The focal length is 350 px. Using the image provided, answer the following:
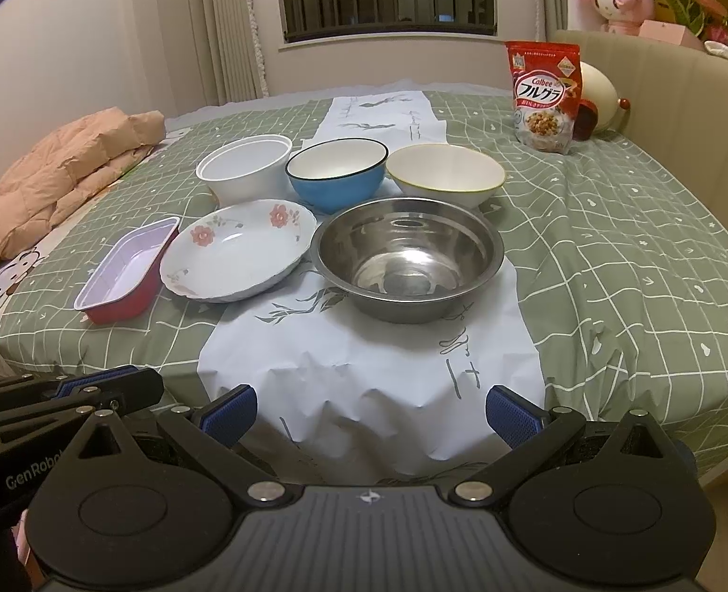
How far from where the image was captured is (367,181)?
42.3 centimetres

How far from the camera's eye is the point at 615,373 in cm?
22.4

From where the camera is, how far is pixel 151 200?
591mm

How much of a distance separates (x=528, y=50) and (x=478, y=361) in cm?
72.2

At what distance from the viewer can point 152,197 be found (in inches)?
23.64

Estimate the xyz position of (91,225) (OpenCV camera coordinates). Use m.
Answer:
(-0.574, -0.152, 0.566)

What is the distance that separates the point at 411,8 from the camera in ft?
5.682

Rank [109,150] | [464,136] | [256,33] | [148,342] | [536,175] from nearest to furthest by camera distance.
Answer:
[148,342], [536,175], [464,136], [109,150], [256,33]

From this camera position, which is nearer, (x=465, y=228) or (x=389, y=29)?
(x=465, y=228)

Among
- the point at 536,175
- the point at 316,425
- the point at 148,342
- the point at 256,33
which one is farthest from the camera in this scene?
the point at 256,33

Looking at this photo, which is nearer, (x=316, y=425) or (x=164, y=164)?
(x=316, y=425)

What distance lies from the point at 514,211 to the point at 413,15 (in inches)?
86.84

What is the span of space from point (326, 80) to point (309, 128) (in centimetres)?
162.4

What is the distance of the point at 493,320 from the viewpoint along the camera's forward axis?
0.926 ft

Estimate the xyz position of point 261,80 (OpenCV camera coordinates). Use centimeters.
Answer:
(-71.1, -148.5, 202.7)

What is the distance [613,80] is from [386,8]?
176.6cm

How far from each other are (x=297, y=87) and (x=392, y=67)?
0.657 metres

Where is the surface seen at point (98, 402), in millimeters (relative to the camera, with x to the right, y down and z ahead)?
(-111, 43, 111)

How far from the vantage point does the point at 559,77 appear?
0.535 metres

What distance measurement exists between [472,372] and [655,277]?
277 millimetres

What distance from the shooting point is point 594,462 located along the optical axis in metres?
0.055

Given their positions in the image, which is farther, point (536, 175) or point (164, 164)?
point (164, 164)

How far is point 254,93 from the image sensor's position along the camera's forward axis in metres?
2.076
